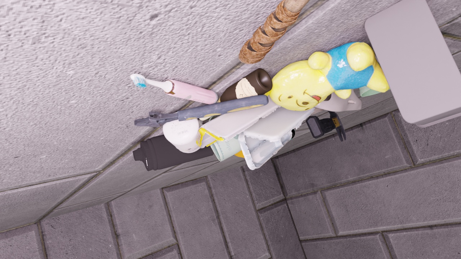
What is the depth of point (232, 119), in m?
0.680
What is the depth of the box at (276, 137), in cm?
76.0
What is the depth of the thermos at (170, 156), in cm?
86.5
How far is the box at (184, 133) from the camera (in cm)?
75.6
